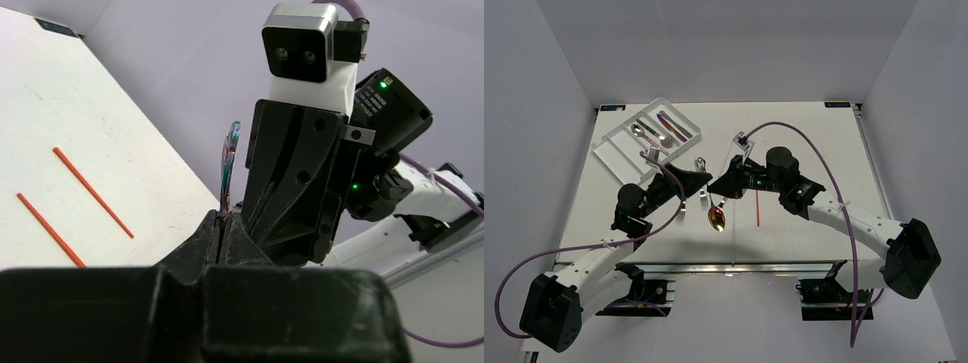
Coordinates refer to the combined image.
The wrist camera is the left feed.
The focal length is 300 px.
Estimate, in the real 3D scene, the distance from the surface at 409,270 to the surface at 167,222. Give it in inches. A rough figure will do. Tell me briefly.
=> Looks like 22 inches.
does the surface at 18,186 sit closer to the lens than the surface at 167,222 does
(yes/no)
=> yes
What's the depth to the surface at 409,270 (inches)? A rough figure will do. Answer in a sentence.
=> It's roughly 27 inches from the lens.
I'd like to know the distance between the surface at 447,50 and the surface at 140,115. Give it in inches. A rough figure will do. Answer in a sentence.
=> I get 27 inches.
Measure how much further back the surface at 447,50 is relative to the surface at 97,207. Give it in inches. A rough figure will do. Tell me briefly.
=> Looks like 5 inches.
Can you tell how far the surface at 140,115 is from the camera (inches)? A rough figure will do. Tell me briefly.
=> Around 30 inches.
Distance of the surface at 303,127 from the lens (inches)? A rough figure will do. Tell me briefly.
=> 7 inches or so.
